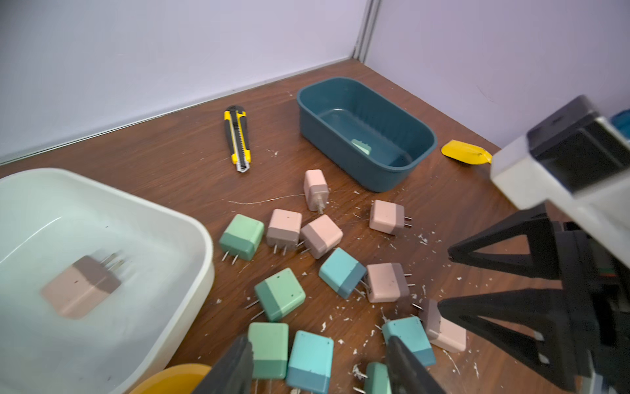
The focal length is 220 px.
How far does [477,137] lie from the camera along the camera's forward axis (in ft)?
1.764

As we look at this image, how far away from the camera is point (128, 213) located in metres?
0.272

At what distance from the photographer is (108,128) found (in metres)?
0.385

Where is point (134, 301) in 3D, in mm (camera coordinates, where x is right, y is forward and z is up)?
(-198, 242, -89)

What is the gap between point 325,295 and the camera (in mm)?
276

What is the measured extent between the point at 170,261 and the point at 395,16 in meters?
0.753

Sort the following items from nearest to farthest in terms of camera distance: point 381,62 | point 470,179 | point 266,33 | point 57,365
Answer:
point 57,365 → point 470,179 → point 266,33 → point 381,62

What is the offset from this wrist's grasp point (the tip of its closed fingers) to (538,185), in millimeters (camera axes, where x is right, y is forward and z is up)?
(117, 21, 65)

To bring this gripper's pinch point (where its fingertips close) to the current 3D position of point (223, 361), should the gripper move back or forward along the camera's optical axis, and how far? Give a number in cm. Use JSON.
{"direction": "back", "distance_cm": 1.9}

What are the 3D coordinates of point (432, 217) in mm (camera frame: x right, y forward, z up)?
(198, 374, -4)

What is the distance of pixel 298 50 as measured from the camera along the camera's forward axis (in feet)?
1.865

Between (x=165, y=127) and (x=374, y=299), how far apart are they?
445mm

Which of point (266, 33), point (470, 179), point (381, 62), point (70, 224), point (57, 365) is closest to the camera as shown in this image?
point (57, 365)

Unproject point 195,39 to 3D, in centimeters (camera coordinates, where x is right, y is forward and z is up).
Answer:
(-22.1, 40.6, 30.1)

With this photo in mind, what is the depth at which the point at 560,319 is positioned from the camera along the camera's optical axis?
0.119 metres

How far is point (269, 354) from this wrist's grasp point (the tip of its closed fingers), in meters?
0.146

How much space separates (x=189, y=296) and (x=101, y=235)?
0.604 ft

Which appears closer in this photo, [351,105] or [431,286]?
[431,286]

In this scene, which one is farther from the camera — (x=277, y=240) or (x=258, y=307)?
(x=277, y=240)

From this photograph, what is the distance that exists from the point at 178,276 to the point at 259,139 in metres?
0.263

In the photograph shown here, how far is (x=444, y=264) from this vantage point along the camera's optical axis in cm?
32.6

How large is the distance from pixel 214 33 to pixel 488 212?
1.968ft

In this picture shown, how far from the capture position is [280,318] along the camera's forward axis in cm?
24.3

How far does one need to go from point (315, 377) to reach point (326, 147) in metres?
0.319

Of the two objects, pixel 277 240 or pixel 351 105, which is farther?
pixel 351 105

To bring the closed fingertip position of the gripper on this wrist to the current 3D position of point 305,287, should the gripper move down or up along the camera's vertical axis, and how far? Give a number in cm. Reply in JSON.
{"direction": "down", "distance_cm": 3.6}

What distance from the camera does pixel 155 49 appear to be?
37.8 cm
